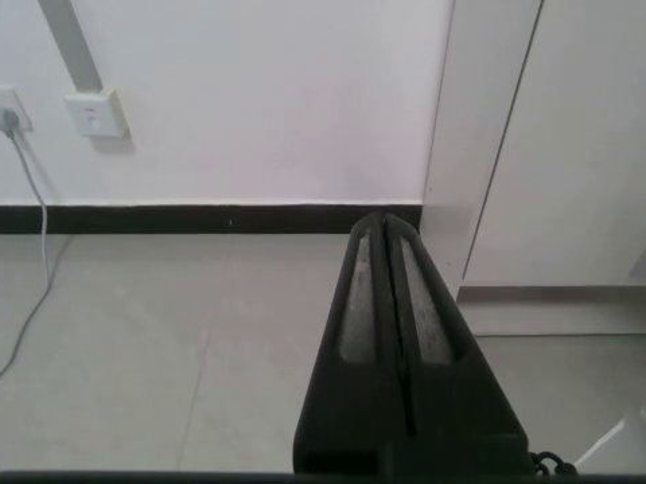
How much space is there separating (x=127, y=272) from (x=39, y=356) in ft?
0.589

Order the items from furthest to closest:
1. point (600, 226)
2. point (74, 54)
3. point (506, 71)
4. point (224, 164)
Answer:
1. point (224, 164)
2. point (74, 54)
3. point (600, 226)
4. point (506, 71)

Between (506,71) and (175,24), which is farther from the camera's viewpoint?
(175,24)

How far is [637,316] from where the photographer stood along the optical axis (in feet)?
2.219

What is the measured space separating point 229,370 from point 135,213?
34.9cm

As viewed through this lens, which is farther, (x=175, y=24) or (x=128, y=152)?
(x=128, y=152)

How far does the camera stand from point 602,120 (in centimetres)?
41.8

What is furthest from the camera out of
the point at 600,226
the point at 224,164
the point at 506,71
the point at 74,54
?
the point at 224,164

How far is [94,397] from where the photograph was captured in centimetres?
61.6

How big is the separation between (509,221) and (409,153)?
0.266 m

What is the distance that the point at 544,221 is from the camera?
0.506m

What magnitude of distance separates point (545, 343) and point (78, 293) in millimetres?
757

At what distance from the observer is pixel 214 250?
80.4cm

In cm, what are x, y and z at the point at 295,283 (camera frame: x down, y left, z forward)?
(7.0, 4.8, 75.1)

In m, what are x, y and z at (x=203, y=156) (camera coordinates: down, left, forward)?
(-0.141, 0.197, 0.738)

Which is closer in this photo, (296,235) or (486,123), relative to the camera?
(486,123)

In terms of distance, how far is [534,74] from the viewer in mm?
386

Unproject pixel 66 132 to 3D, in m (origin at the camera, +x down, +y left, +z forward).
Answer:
(-0.173, 0.404, 0.712)

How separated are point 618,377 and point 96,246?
0.888m

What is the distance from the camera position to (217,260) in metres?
0.789

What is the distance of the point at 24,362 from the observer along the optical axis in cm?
65.9

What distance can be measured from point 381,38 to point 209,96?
0.268 metres

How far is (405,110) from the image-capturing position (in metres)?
0.680
